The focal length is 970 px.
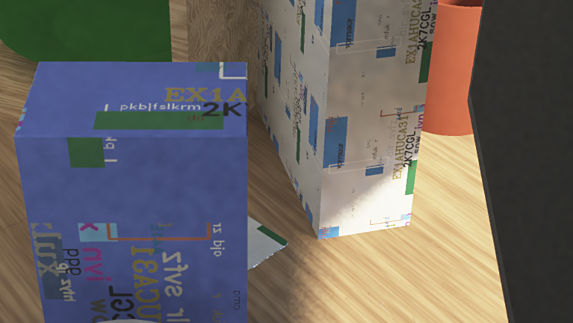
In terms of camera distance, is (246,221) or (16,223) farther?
(16,223)

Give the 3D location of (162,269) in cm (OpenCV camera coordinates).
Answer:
(-5.7, 5.0, 44.5)

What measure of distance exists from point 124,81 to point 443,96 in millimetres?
312

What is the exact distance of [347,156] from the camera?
1.886ft

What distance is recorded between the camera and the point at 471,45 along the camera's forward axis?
2.177ft

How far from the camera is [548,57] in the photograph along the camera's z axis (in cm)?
38.1

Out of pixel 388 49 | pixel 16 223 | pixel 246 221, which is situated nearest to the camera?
pixel 246 221

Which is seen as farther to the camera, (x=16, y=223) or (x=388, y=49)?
(x=16, y=223)

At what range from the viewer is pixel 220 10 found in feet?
2.076

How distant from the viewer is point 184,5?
58.6cm

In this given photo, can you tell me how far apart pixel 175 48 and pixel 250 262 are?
0.142 m

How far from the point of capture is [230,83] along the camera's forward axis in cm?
43.8

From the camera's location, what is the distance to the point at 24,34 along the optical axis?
2.514 feet

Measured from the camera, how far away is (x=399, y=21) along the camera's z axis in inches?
20.86

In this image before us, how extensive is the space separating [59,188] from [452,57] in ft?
1.120

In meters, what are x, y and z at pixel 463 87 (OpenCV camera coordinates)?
(0.125, -0.052, 0.683)

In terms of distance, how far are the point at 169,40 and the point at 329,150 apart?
0.856 ft

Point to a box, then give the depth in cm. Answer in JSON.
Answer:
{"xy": [139, 195], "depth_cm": 42.0}
